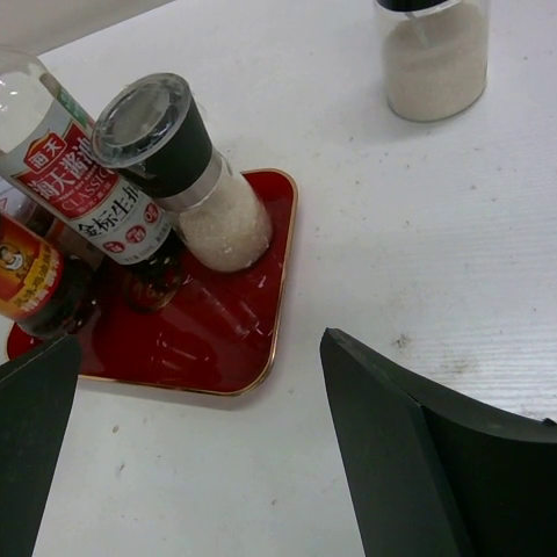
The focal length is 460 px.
Is the white bottle located at x=434, y=58 left or right of the gripper, and by how much (mm)? Roughly is fine. Just the number. Use signs: + is right.
139

Tell me the distance from the camera to the white bottle located at x=434, y=58. I need it in mm. Roughly is fine. Just the number.
272

